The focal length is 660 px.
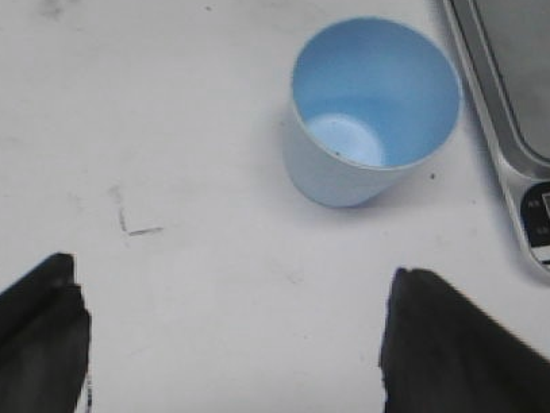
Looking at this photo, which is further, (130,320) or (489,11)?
(489,11)

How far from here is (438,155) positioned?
0.37 m

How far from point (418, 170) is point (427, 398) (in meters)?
0.28

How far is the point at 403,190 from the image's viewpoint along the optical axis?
0.36 m

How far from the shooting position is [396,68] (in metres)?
0.32

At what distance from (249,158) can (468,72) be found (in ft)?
0.43

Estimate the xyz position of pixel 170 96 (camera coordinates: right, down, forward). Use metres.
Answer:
(-0.058, -0.061, 0.362)

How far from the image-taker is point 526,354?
8.8cm

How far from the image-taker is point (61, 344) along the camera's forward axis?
0.10 meters

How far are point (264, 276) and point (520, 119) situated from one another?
6.00 inches

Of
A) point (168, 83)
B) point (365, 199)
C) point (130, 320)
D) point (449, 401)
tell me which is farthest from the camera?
point (168, 83)

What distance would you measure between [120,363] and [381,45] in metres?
0.19

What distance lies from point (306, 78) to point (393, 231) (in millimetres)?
94

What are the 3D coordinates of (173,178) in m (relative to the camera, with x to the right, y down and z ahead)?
(-0.053, -0.015, 0.346)

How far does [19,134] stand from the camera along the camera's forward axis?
343 mm

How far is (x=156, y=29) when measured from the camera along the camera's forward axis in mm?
374

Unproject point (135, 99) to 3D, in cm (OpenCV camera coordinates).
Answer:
(-7.6, -5.9, 35.8)

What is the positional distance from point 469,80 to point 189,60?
0.16 metres

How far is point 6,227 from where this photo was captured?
1.071 feet

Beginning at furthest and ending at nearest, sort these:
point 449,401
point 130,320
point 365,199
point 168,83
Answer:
point 168,83 > point 365,199 > point 130,320 > point 449,401

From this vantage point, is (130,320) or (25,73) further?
(25,73)

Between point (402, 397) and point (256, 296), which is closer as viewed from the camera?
point (402, 397)

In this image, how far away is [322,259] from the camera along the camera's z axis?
0.34m
